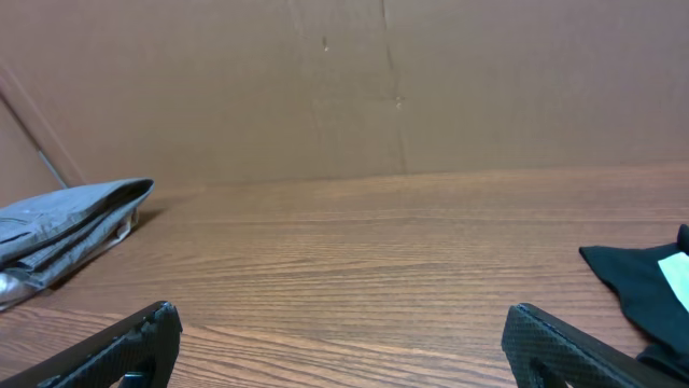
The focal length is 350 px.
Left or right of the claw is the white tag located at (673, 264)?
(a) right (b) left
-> (a)
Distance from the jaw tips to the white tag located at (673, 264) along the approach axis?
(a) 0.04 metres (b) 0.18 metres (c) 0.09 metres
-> (b)
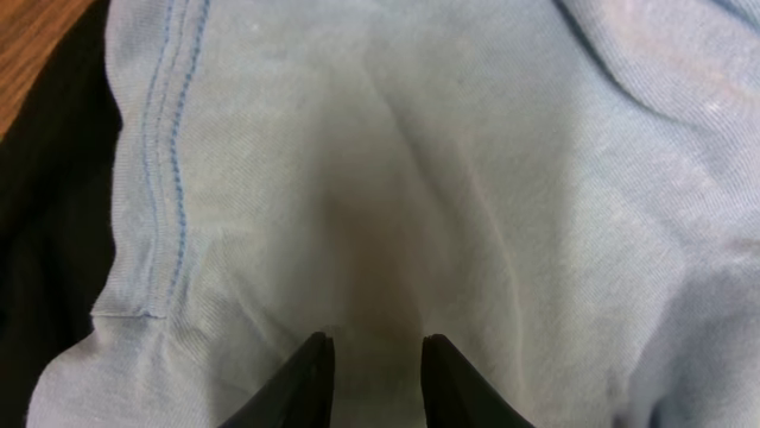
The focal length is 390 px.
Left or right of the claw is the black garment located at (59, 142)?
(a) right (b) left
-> (b)
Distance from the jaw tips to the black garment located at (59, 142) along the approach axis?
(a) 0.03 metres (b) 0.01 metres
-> (a)
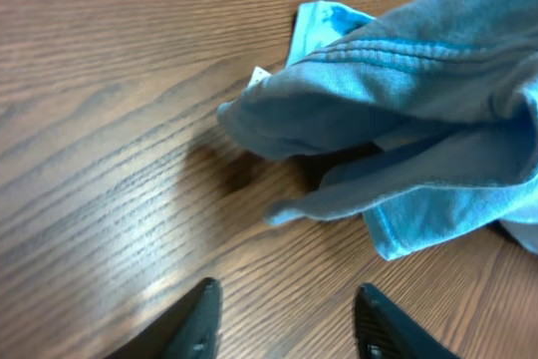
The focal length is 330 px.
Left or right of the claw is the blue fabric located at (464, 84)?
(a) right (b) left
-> (a)
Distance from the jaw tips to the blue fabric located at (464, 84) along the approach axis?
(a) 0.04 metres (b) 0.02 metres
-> (b)
